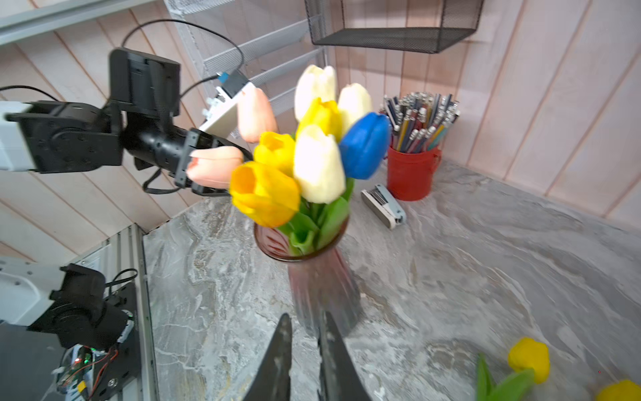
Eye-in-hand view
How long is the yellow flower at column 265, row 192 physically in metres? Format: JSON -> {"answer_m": 0.042}
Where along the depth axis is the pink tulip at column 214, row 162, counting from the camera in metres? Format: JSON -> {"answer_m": 0.207}
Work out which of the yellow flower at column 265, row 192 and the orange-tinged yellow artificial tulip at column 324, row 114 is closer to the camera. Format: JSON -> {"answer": "yellow flower"}
